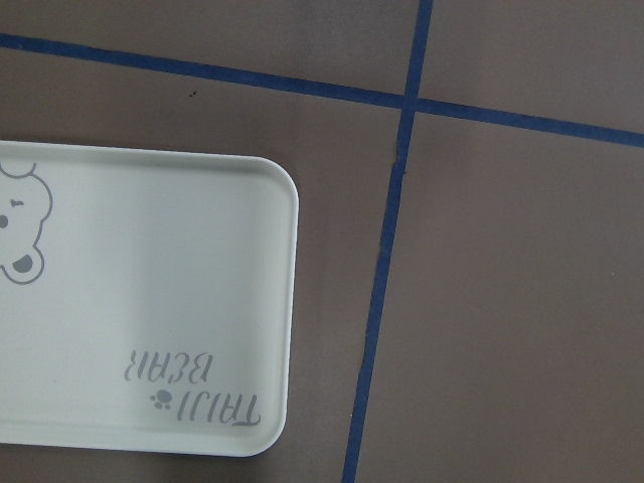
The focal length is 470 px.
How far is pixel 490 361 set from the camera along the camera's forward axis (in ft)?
1.188

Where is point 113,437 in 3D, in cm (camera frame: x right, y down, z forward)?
(-16.0, 15.1, 35.5)

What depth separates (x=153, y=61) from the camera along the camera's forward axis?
0.340 metres

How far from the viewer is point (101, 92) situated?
13.44 inches

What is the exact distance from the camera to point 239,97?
1.128 feet

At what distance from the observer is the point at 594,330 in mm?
362

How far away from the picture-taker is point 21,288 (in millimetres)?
349

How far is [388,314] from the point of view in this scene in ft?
1.173

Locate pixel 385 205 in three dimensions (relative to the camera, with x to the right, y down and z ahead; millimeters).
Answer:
(47, -26, 352)

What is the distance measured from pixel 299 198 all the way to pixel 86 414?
232 millimetres

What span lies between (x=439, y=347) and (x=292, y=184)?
0.553 feet

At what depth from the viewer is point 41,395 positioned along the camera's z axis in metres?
0.354

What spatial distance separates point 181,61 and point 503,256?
282 millimetres

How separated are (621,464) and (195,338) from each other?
0.352m

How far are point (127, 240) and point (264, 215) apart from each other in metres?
0.104

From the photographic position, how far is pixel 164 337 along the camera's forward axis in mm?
354

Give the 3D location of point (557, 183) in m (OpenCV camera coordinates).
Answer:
(0.179, -0.043, 0.354)

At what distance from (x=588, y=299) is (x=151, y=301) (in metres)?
0.335
